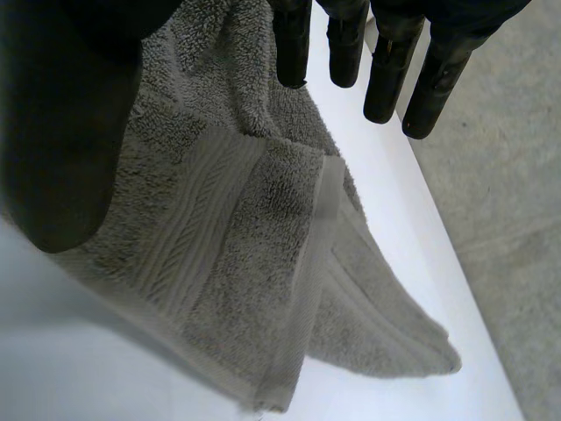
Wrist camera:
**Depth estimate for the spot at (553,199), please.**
Roughly 0.506 metres

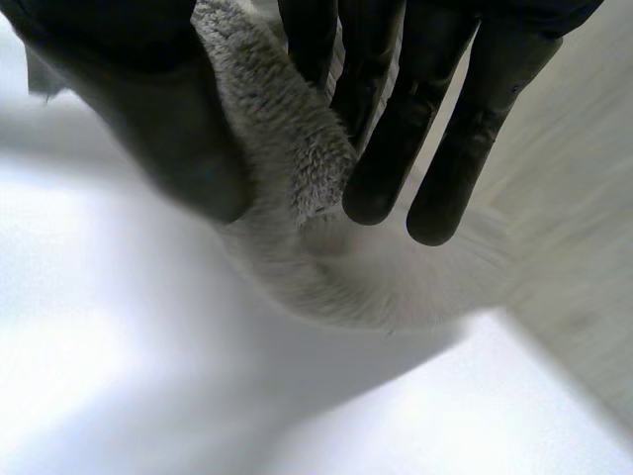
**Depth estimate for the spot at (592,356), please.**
Roughly 0.522 metres

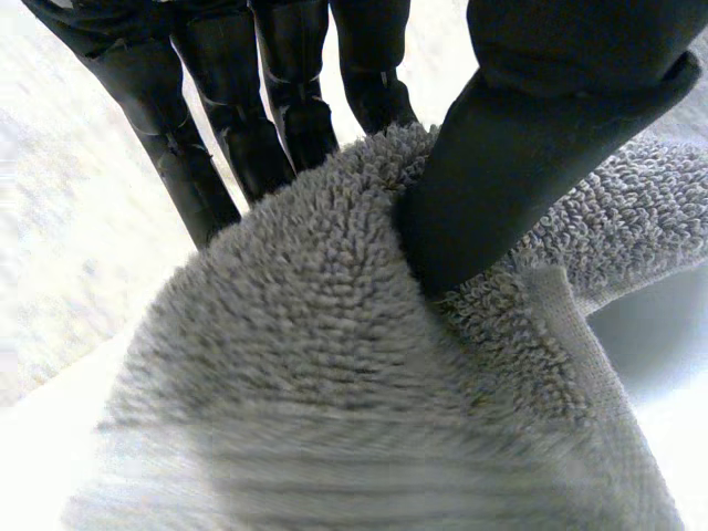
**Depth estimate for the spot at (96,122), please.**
Roughly 0.561 metres

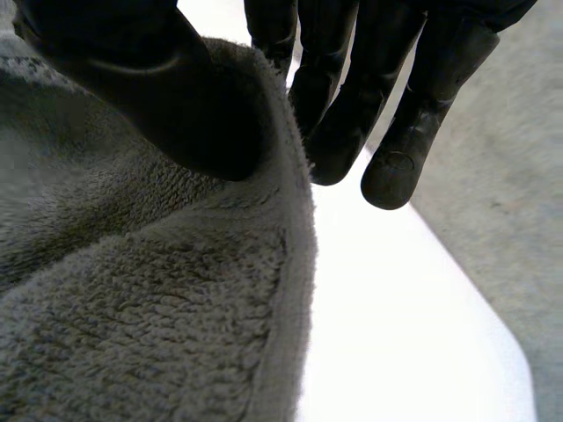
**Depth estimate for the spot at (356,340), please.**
Roughly 0.334 metres

